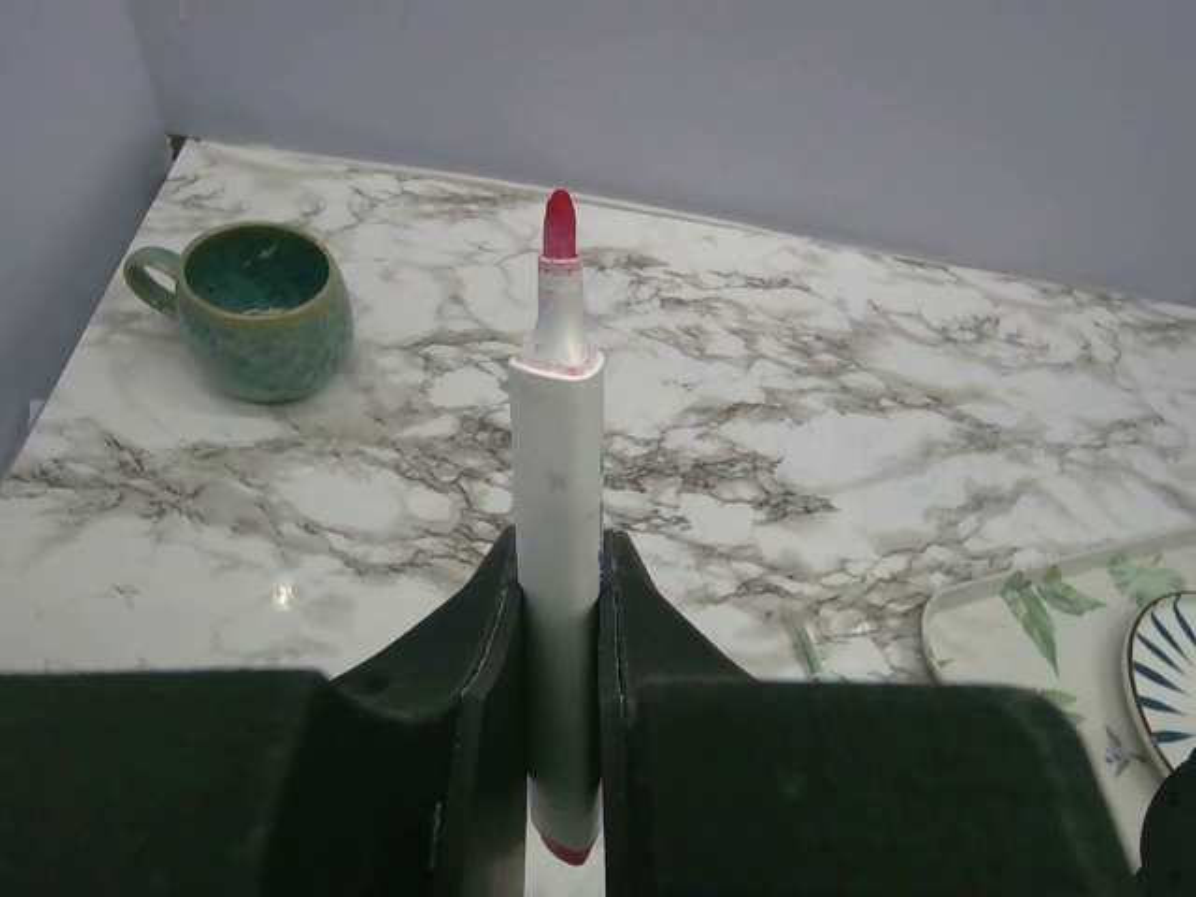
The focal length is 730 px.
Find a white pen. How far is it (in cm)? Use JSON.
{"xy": [557, 365], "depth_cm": 9.1}
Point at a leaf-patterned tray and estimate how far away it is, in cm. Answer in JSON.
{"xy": [1043, 626], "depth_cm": 52.4}
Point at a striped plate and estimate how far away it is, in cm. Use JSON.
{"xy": [1161, 643], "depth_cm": 52.2}
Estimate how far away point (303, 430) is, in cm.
49.6
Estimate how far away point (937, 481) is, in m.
0.594
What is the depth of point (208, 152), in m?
0.639
